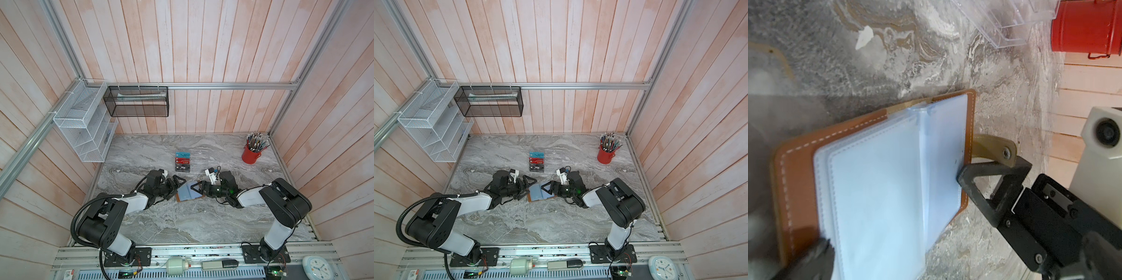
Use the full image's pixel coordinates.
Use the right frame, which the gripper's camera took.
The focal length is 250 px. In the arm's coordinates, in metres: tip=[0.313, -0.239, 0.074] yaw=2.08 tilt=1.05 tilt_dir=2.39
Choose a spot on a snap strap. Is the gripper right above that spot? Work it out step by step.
Snap strap: at (991, 150)
Going straight down, the gripper lands at: (868, 212)
Error right in the picture ≈ 0.128 m
Error up in the picture ≈ -0.012 m (measured in the arm's xy plane; from this camera angle, the point appears above the landing spot)
Picture right, in the arm's axes = (cos(yaw), sin(yaw)) = (cos(2.08), sin(2.08)) = (-0.487, 0.873)
Picture up, in the arm's axes = (-sin(yaw), cos(yaw)) = (-0.873, -0.487)
Move = error right * picture right + error up * picture up = 0.128 * (-0.487, 0.873) + (-0.012) * (-0.873, -0.487) = (-0.052, 0.118) m
Target = tip + move = (0.313, -0.239) + (-0.052, 0.118) = (0.261, -0.121) m
Distance to move = sqrt((-0.052)^2 + 0.118^2) = 0.129 m
Lined up (within 0.02 m)? 0.129 >= 0.02, so no
